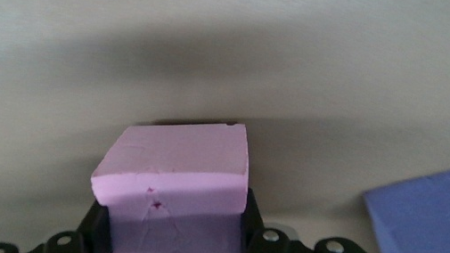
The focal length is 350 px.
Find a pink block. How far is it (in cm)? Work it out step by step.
Position in the image: (171, 183)
Edge pixels: (109, 207), (244, 207)
Size in the image = 244 − 109 = 135 px
Physical size ≈ 5.3 cm
Depth = focal length × physical size / size in the image = 350 × 5.3 / 135 = 13.7 cm
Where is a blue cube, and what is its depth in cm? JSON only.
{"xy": [426, 217], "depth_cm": 16.0}
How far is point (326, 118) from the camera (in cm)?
18.6
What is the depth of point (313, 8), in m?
0.176
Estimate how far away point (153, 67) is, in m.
0.194
